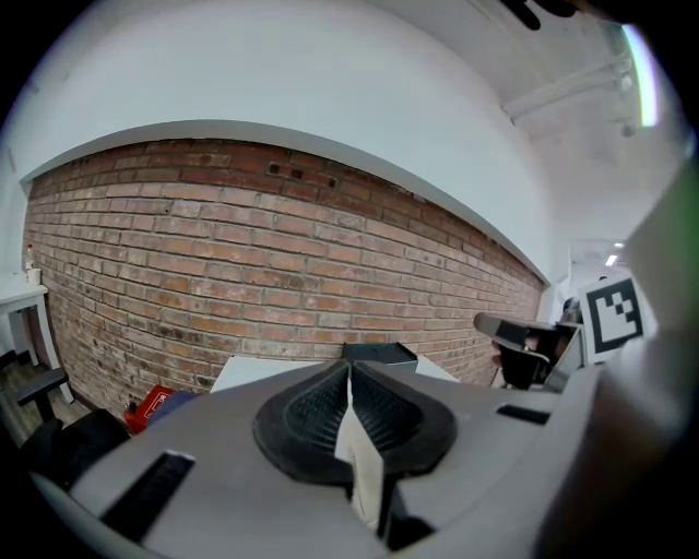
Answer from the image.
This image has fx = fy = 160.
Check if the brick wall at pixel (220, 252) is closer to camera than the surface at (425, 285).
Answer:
Yes
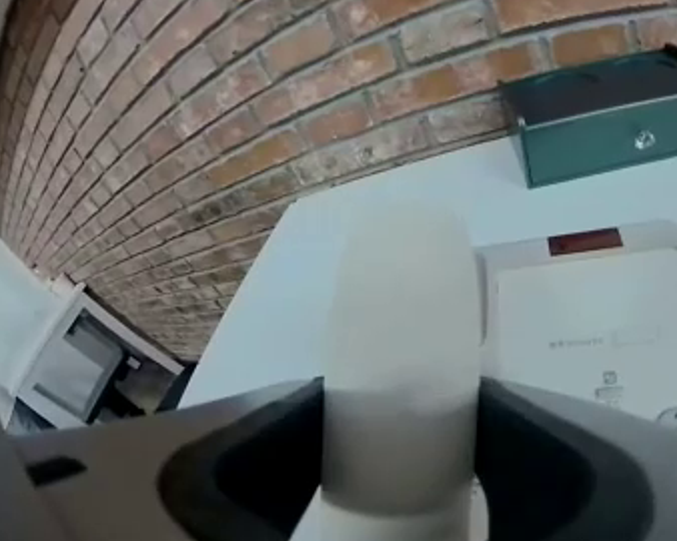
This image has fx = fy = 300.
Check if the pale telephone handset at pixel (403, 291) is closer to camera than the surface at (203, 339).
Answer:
Yes
